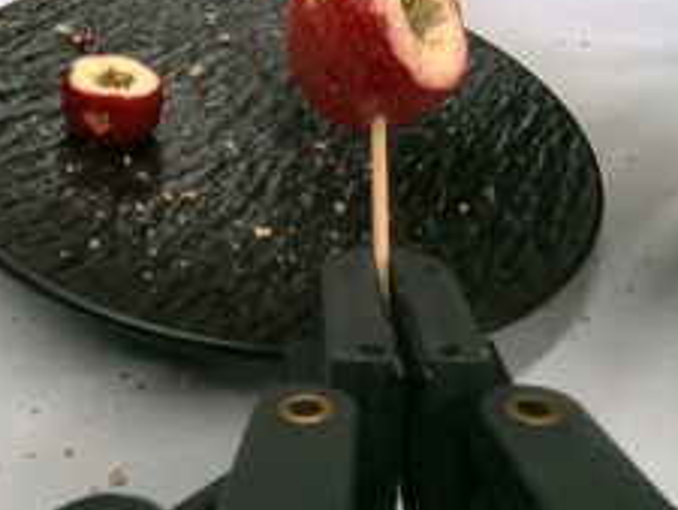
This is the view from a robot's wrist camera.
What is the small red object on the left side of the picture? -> It looks like a small red fruit, perhaps an apple, with its top cut off.
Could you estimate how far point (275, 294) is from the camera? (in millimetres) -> 158 mm
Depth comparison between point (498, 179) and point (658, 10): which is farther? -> point (658, 10)
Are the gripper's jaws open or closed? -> They are nearly closed, pinching a thin stick between them.
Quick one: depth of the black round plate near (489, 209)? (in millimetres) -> 202 mm
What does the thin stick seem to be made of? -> It seems to be made of wood or bamboo.
